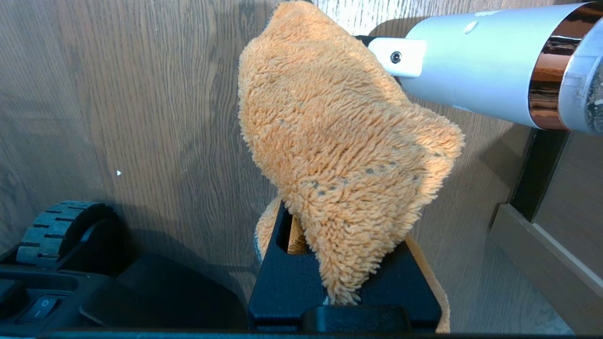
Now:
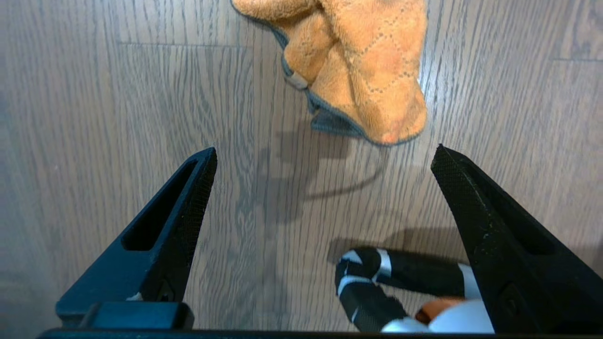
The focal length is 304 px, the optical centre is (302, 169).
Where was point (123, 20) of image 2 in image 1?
out of view
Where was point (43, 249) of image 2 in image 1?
[65, 72]
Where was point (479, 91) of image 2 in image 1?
out of view
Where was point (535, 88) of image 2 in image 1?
out of view
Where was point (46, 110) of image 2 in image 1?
out of view
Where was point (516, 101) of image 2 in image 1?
out of view
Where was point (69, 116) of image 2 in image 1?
out of view
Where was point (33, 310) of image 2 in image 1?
[60, 140]
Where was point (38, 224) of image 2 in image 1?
[58, 44]
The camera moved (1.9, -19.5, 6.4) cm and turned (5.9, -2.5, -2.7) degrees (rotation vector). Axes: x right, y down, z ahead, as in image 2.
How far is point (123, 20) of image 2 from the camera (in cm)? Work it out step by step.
In image 1: out of view, so can't triangulate
Depth by eye ≈ 27.0 cm
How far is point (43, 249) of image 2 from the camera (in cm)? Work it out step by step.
In image 1: (65, 72)
Lens distortion: small
Without the rotation = (65, 72) rotated by (-5.9, 2.5, 2.7) degrees = (96, 98)
Shift in y = 98 - 249 = -151 px
Pixels from centre = 98 - 169 = -71 px
Depth = (focal length × move down - pixels from centre × move ahead) / shift = (304 × (-19.5) - (-71) × 6.4) / (-151) = (-5928 - (-454.4)) / (-151) = -5473.6 / (-151) = 36.2 cm
